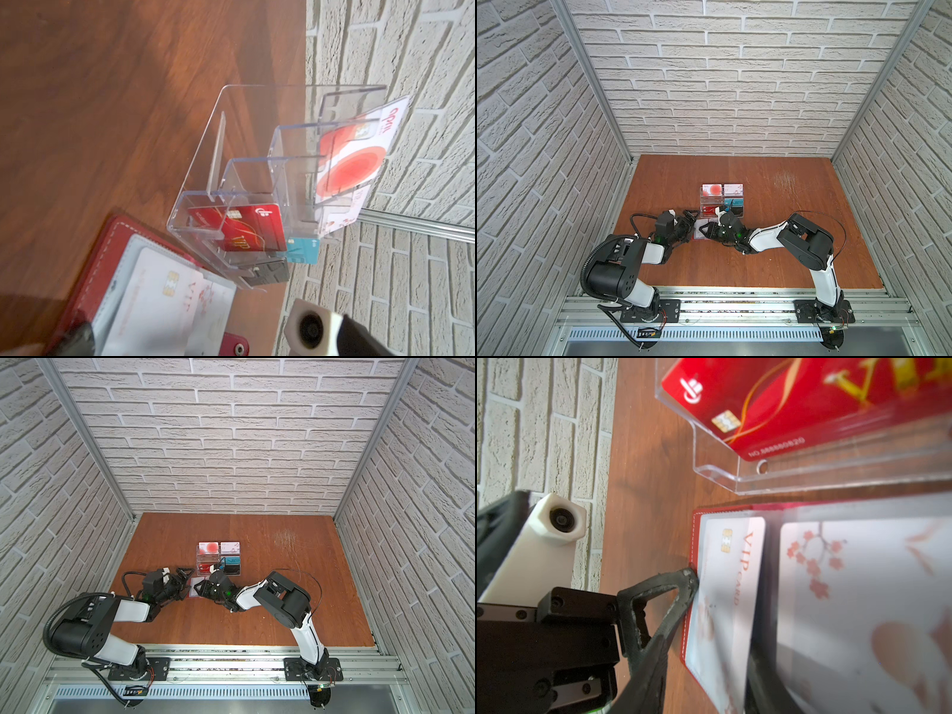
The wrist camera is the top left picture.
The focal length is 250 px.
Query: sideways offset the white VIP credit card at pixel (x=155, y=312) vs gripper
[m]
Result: 0.029 m left.
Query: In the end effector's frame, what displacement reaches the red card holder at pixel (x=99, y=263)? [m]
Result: The move is 0.044 m left, 0.021 m up and 0.013 m forward.
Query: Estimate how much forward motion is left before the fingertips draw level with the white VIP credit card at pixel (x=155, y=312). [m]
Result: Approx. 0.023 m.
